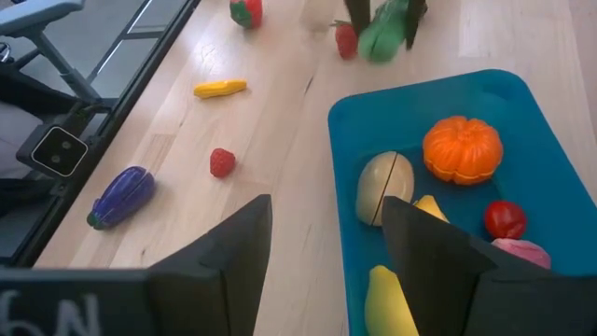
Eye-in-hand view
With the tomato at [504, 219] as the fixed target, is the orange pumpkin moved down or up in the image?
Down.
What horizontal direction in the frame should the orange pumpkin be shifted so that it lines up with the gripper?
Left.
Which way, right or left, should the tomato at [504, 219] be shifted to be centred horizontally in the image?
Left.
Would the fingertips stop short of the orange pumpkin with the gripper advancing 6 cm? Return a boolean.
True
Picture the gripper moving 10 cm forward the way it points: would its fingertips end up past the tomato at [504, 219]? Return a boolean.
True
